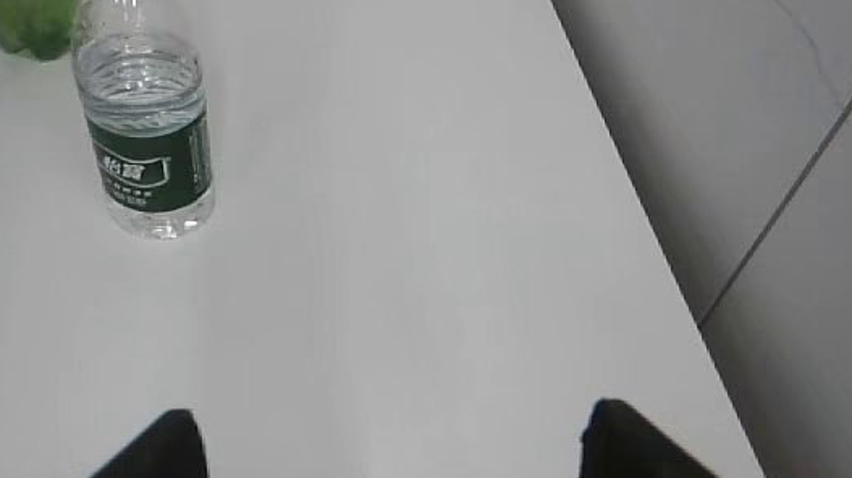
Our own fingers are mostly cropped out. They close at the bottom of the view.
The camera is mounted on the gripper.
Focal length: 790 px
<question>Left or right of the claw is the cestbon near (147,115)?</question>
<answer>Left</answer>
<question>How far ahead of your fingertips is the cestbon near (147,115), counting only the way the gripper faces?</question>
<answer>Approximately 29.6 cm</answer>
